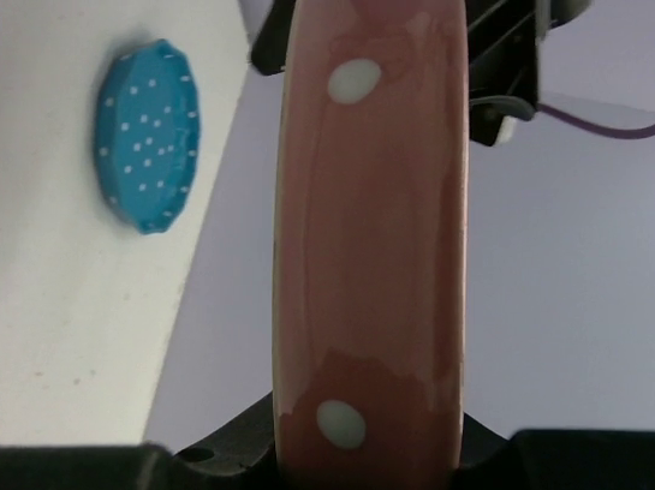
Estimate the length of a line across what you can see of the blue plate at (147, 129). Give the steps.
Real size ~ 18.2 cm
Opposite edges: (147, 46), (147, 233)
Apparent size = 233 - 46 = 187 px
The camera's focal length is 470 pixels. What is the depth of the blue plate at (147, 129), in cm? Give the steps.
Depth = focal length * real size / apparent size = 470 * 18.2 / 187 = 45.7 cm
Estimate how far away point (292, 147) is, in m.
0.068
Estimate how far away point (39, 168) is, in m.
0.352
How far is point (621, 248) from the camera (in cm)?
72.5
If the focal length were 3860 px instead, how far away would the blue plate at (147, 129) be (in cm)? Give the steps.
Depth = focal length * real size / apparent size = 3860 * 18.2 / 187 = 375.7 cm
